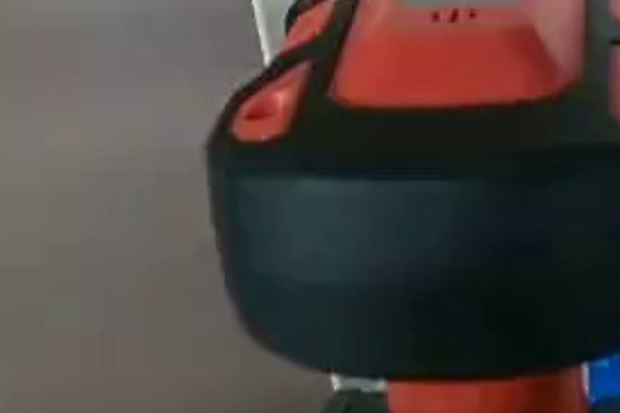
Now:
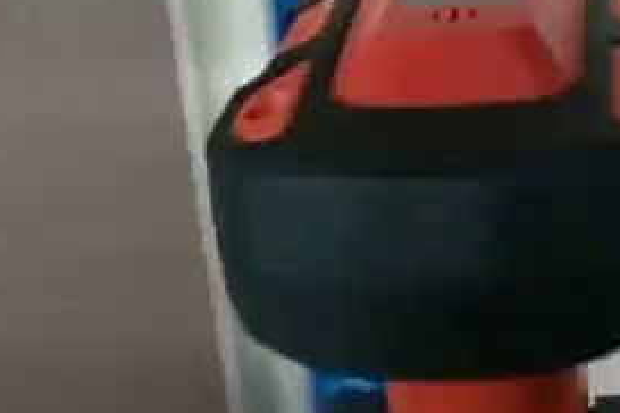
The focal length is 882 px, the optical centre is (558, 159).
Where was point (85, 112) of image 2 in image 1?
[168, 145]
